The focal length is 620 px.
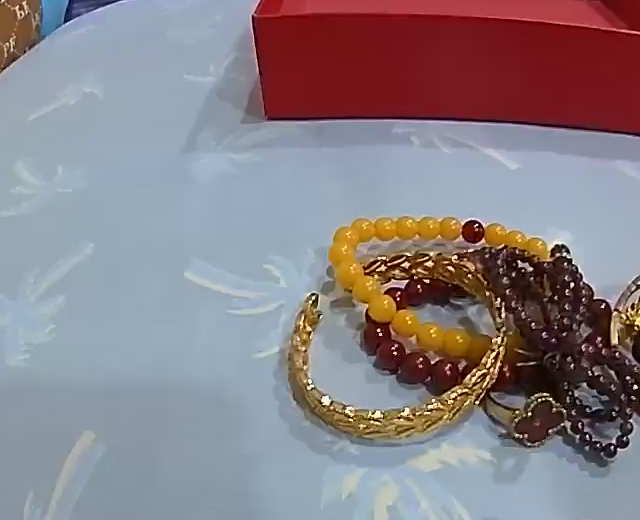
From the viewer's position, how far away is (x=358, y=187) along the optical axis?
0.225 m

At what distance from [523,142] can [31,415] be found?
0.695ft

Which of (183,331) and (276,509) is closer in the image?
(276,509)

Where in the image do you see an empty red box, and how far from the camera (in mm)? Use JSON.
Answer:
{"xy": [506, 38], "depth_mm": 232}

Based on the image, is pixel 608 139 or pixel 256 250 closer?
pixel 256 250

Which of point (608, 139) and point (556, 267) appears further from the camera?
point (608, 139)

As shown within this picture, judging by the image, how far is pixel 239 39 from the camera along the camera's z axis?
358 mm

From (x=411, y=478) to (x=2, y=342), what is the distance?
0.130 meters

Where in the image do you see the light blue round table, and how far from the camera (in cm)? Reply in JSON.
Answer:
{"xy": [146, 403], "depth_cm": 15.5}

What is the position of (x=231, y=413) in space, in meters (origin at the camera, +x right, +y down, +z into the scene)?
(-0.023, 0.039, 0.152)

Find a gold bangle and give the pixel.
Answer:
(376, 403)

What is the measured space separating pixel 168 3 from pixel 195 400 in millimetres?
380

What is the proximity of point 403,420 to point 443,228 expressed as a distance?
7.3 cm

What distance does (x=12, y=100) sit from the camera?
32.3 centimetres

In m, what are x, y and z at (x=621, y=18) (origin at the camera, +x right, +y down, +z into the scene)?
(0.222, -0.186, 0.394)

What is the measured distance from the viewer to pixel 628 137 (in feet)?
0.834

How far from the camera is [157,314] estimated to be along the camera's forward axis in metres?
0.180

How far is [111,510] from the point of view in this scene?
0.131m

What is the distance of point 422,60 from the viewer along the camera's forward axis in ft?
0.799

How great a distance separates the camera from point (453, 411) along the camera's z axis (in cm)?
14.2
